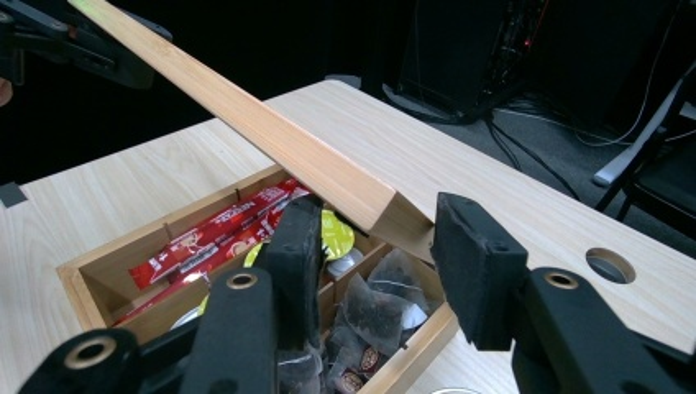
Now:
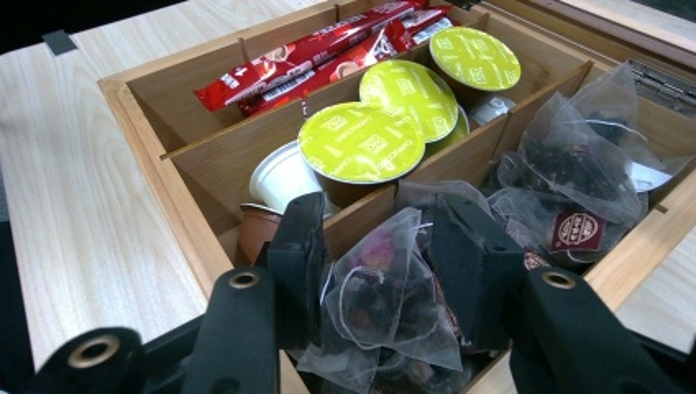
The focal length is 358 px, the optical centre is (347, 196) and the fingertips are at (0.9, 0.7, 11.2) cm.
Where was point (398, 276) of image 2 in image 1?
out of view
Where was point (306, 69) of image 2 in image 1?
[211, 247]
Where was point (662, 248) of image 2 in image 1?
[396, 374]
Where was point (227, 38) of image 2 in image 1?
[155, 224]
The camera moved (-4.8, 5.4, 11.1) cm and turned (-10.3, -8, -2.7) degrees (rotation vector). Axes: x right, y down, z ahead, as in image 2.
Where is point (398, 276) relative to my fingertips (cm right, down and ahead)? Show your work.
Same point in image 1: out of view, so can't triangulate
Depth by eye: about 11.8 cm
Right of the camera = (x - centre x) * depth / focal length = (398 - 347) * 11.8 / 358 = 1.7 cm
Down from the camera = (y - centre y) * depth / focal length = (276 - 196) * 11.8 / 358 = 2.6 cm
Offset = (right, down, depth) - fingertips = (1.7, 2.6, 11.8) - (0.9, 0.7, 11.2) = (0.8, 1.9, 0.6) cm
Would closing now pinch that exact spot? no
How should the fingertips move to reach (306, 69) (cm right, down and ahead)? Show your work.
Same point in image 1: (211, 247)
Lens distortion: small
Corrected for the turn = (211, 247) rotated by (10.3, 8, 2.7) degrees = (266, 176)
Parallax in y = 176 - 69 = 107 px
Pixels from centre = 176 - 196 = -20 px
Depth = (focal length * move down - pixels from centre * move ahead) / parallax = (358 * 5.4 - (-20) * 11.1) / 107 = (1933.2 - (-222)) / 107 = 2155.2 / 107 = 20.1 cm
Right of the camera = (x - centre x) * depth / focal length = (306 - 347) * 20.1 / 358 = -2.3 cm
Down from the camera = (y - centre y) * depth / focal length = (69 - 196) * 20.1 / 358 = -7.1 cm
Offset = (right, down, depth) - fingertips = (-2.3, -7.1, 20.1) - (0.9, 0.7, 11.2) = (-3.2, -7.8, 8.9) cm
Would closing now pinch that exact spot? no
